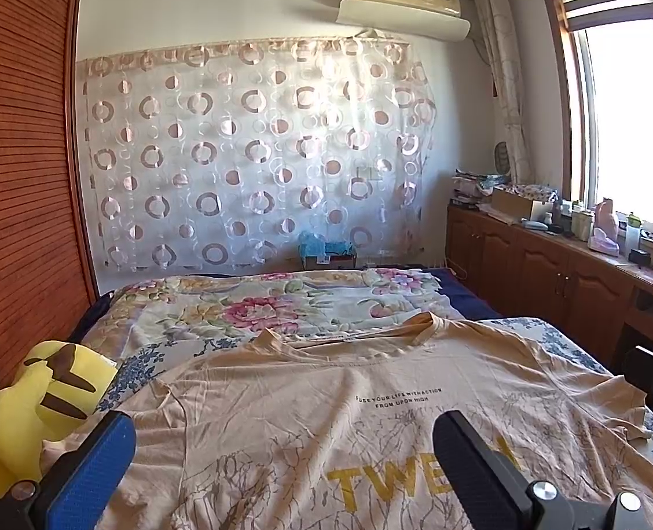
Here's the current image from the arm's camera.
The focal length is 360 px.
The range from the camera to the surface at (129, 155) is 6.1 feet.
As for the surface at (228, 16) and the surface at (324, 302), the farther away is the surface at (228, 16).
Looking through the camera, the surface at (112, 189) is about 6.2 feet away.
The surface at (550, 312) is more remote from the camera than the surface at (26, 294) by 2.4 feet.
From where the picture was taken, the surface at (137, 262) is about 6.7 feet away.
